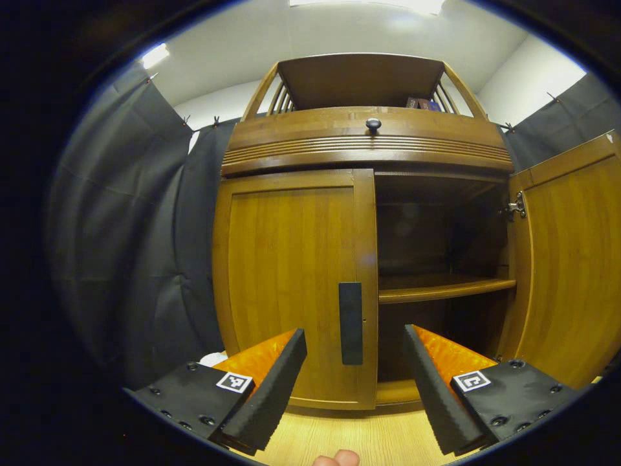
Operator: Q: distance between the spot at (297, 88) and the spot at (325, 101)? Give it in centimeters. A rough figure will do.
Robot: That's roughly 14 cm.
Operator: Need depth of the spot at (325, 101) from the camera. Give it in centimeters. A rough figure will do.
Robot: The spot at (325, 101) sits about 70 cm away.
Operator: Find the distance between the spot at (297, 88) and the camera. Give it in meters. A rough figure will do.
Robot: I'd say 0.63 m.
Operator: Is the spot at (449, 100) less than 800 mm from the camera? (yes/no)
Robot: Yes.
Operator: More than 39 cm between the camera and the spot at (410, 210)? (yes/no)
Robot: Yes.
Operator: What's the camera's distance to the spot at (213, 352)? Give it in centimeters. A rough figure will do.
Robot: The depth is 80 cm.
